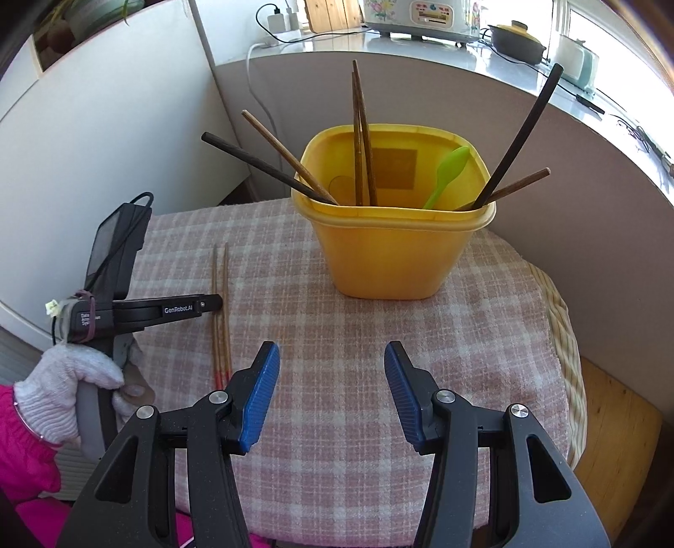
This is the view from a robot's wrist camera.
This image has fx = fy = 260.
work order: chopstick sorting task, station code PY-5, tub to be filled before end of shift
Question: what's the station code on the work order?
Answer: PY-5

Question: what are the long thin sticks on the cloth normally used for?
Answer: picking up food

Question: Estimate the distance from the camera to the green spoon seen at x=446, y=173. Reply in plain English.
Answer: The depth is 18.9 cm.

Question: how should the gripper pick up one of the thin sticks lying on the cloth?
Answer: pinch it gently around the middle

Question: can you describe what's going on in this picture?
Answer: a plastic tub holding chopsticks and a spoon sits on a checked cloth, with a couple more chopsticks lying beside it. someone in a pink sleeve and a pale glove is holding a black gripper device on the left, and another gripper's blue-tipped jaws reach in from the bottom. behind it all there's a curved counter with some kitchen appliances by a window.

